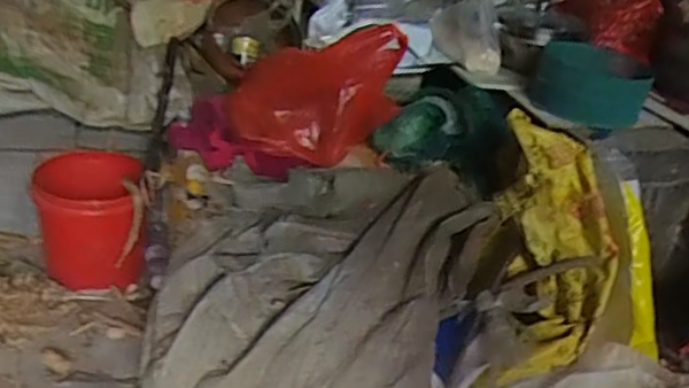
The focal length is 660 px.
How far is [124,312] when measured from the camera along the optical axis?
133.5cm

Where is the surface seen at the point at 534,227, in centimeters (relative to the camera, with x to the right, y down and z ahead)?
(36.3, 6.5, 126.9)

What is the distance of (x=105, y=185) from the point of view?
1292mm

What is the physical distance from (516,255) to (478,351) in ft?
0.774

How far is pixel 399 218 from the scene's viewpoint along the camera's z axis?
102.8 cm

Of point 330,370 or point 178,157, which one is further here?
point 178,157

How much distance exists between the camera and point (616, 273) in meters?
1.216

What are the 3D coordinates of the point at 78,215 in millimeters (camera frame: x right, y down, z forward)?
(-502, 40, 1256)

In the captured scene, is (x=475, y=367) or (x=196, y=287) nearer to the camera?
(x=196, y=287)

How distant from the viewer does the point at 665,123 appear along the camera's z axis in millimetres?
1429

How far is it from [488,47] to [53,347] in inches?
43.18

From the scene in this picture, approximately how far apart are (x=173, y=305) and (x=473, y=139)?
0.670 m

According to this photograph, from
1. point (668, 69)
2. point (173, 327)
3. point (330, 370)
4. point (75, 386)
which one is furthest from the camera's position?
point (668, 69)

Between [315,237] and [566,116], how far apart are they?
0.662 meters

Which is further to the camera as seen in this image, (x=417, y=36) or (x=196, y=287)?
(x=417, y=36)

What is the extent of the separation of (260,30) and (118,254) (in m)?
0.548

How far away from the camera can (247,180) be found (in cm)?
101.2

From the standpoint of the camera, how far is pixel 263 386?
3.097 feet

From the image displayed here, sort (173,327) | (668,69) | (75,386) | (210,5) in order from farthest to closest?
(668,69), (210,5), (75,386), (173,327)

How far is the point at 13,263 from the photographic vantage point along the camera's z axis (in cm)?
139.7

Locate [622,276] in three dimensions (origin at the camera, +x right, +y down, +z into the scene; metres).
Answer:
(0.509, 0.150, 1.215)

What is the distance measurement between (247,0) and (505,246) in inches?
27.33

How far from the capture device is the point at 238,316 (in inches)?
39.44
